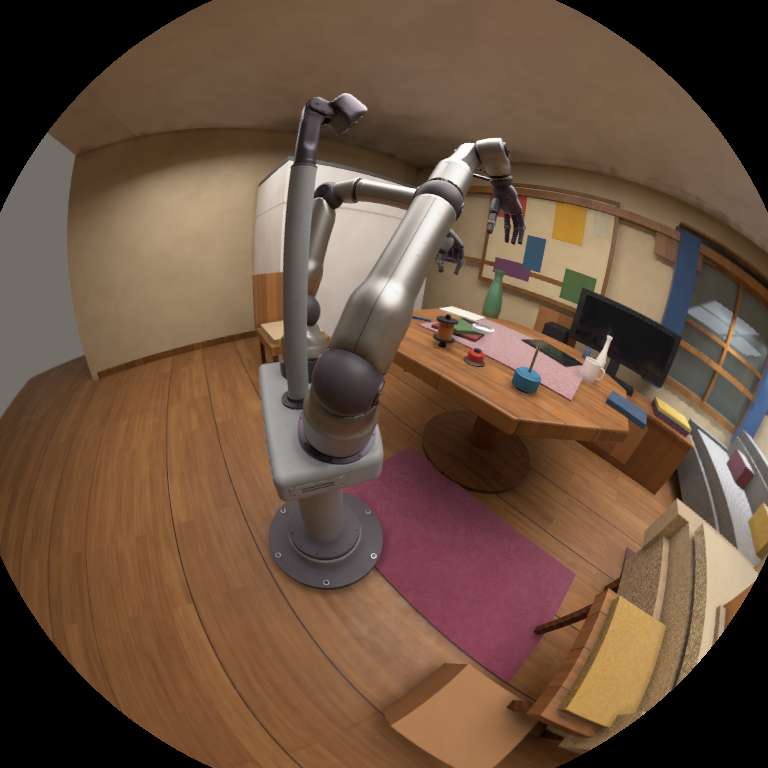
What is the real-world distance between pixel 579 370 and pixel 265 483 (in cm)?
188.6

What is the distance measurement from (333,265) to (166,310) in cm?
206.9

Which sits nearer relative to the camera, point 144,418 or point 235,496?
point 235,496

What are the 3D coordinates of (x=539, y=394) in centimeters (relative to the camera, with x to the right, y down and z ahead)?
(59.2, 4.0, 84.0)

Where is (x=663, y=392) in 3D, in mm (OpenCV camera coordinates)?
(3018, 92, 1525)

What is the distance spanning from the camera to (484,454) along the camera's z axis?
155.4 centimetres

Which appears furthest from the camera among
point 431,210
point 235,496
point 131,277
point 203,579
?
point 131,277

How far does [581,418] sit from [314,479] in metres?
0.896

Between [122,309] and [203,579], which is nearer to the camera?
[203,579]

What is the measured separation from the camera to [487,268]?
285.4cm

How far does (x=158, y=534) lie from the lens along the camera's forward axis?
0.765 m

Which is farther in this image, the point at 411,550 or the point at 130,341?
the point at 130,341

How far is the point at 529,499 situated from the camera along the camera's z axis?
130.4 centimetres

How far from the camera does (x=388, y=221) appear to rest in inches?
89.27

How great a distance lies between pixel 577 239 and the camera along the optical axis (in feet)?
6.059

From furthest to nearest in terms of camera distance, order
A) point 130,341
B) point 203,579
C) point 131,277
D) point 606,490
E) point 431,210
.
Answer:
point 130,341
point 131,277
point 606,490
point 203,579
point 431,210

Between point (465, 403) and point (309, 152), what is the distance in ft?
2.681

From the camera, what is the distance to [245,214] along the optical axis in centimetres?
218.8

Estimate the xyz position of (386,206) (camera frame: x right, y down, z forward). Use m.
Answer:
(0.026, -1.817, 2.157)

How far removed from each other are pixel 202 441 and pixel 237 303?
78.11 inches

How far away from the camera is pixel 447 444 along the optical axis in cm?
164.3

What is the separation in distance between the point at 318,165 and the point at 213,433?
230.3 cm

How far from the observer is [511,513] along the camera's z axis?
3.998 ft
